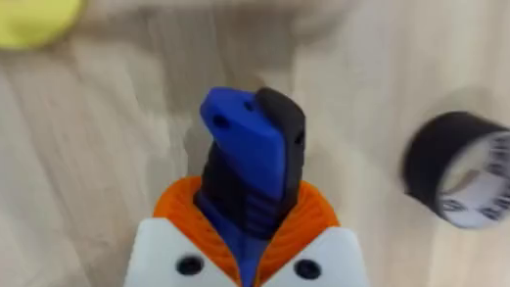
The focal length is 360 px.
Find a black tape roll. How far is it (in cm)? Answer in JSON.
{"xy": [472, 181], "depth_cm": 30.7}
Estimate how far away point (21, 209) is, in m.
0.260
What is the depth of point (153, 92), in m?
0.245
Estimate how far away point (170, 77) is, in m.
0.244
